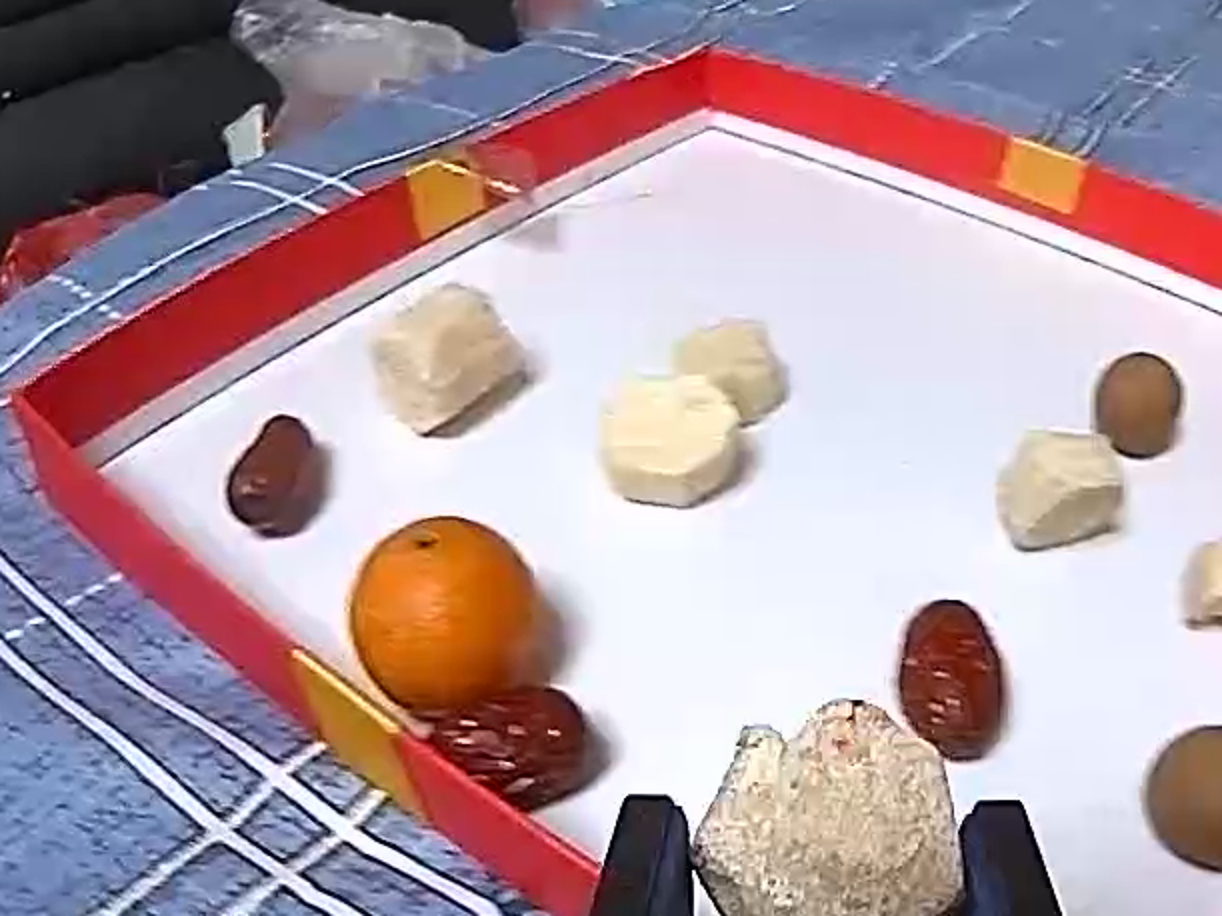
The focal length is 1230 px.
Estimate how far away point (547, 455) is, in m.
0.262
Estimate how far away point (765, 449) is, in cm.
26.9
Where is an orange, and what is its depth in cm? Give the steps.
Position in the image: (441, 609)
Edges: (409, 522), (476, 700)
Apparent size = √((476 - 409)² + (700 - 522)²) = 190 px
True size ≈ 3.1 cm
Distance from the camera = focal length × true size / apparent size = 1230 × 3.1 / 190 = 20.1 cm
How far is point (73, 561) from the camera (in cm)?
22.5
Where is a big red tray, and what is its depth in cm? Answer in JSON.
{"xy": [941, 275], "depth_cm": 33.3}
